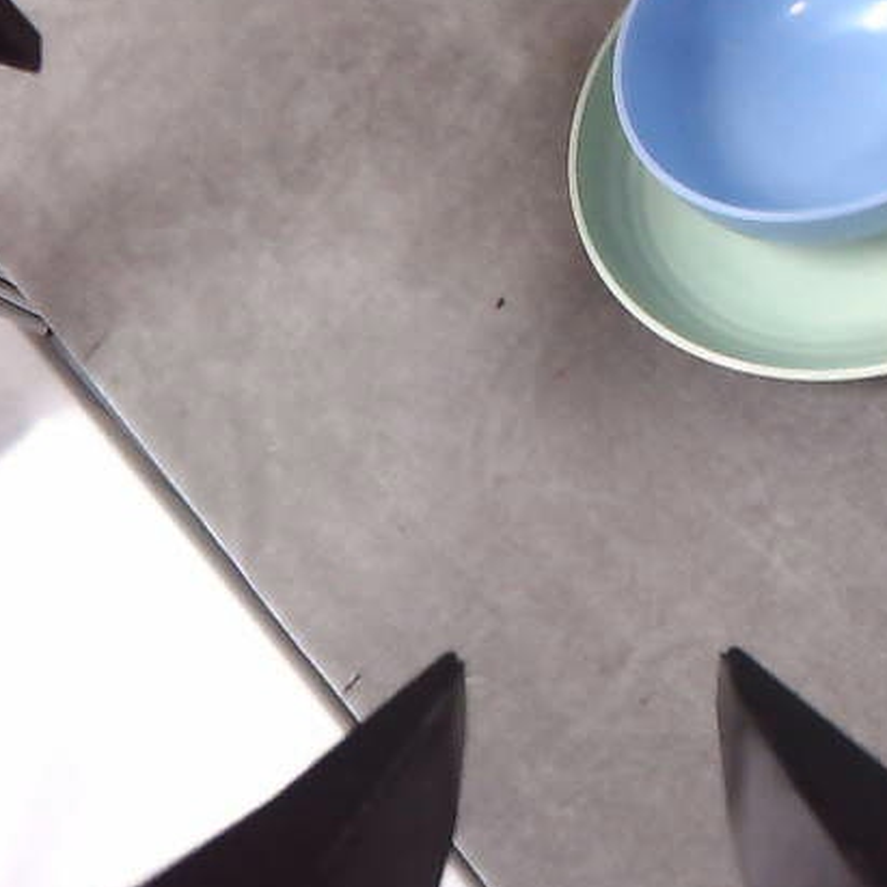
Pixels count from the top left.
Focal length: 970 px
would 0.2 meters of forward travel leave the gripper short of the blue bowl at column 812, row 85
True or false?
True.

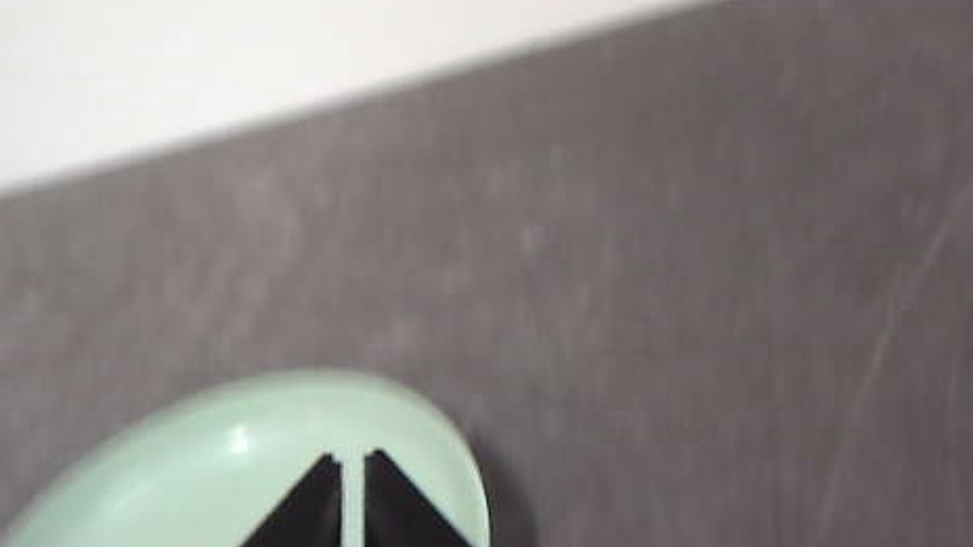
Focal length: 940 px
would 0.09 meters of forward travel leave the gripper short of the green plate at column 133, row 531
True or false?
True.

